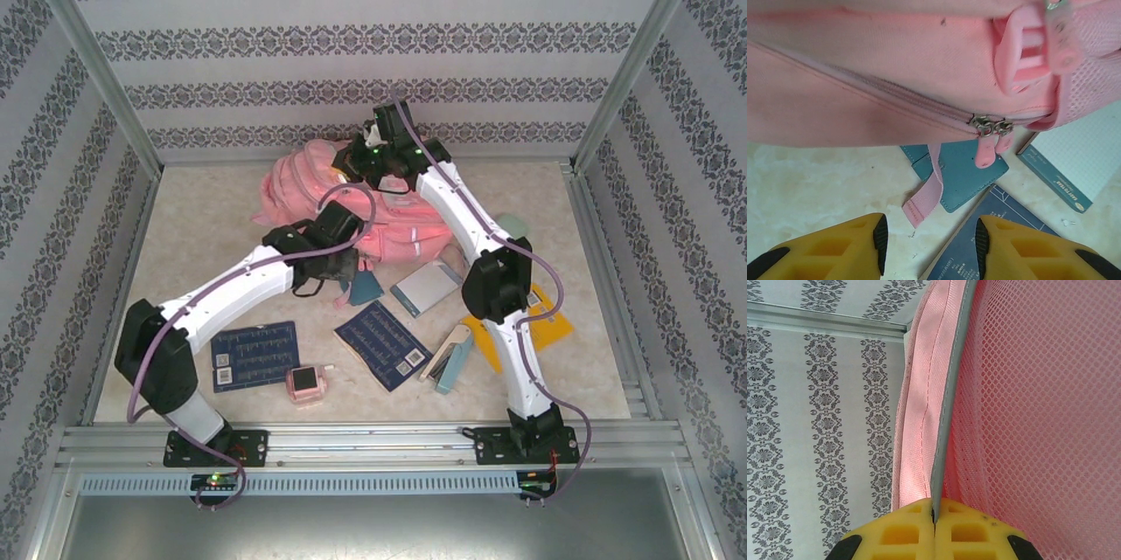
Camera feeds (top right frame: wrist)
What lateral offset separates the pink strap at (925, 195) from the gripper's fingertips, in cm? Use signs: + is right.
-0.6

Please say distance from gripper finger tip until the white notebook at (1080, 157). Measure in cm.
22.4

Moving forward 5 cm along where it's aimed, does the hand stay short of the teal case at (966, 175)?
yes

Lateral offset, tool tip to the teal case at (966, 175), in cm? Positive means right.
3.5

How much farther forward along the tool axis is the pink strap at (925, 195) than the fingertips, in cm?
11.8

